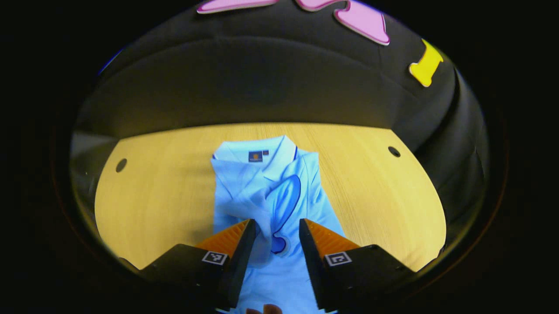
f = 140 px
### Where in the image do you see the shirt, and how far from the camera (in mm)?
279,192, 193 mm

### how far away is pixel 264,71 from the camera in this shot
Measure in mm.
188

